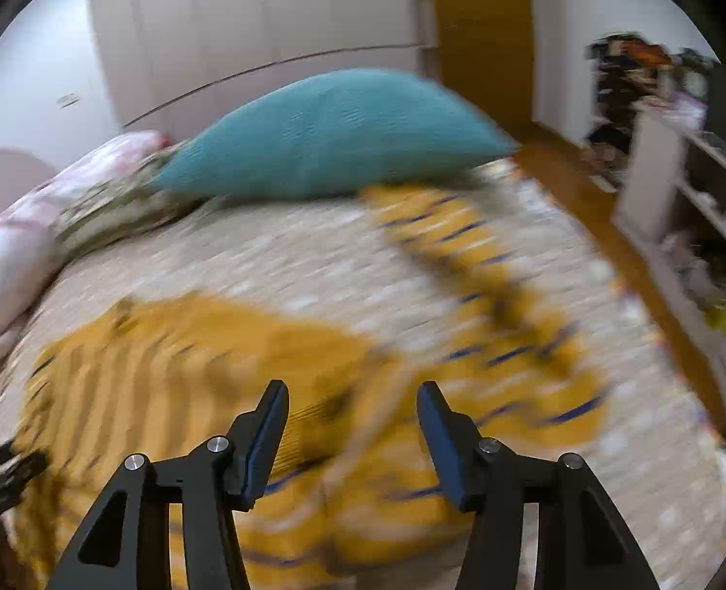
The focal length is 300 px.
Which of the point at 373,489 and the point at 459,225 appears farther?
the point at 459,225

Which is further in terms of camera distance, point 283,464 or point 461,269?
point 461,269

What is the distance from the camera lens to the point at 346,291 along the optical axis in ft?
0.769

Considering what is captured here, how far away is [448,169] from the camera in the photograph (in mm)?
294

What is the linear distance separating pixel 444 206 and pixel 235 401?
226mm

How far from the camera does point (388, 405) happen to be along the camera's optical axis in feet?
0.504

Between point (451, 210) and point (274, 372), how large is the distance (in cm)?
19.1

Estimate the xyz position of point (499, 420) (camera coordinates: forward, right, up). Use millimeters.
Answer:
(125, 67, -60)

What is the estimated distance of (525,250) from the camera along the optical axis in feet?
0.766

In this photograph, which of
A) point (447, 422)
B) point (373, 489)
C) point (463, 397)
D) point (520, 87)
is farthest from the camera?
point (520, 87)

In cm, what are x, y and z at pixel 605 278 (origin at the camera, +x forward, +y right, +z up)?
(20.3, 22.0, 1.8)

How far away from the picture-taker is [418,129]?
0.260m

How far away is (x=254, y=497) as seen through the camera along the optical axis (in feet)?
0.195

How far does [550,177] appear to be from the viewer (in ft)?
4.881

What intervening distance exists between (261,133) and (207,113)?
72.12 inches

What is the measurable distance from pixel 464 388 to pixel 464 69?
2298 mm

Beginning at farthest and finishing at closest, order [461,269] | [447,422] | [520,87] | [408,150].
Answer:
[520,87]
[408,150]
[461,269]
[447,422]

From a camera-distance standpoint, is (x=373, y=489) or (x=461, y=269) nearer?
(x=373, y=489)

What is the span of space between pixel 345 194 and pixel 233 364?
0.224m

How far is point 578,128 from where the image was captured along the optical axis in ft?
5.411

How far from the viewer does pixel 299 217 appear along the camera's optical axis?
294 millimetres

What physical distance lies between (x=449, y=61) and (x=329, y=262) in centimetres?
216.4

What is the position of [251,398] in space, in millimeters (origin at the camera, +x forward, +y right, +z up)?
(167, -69, -64)
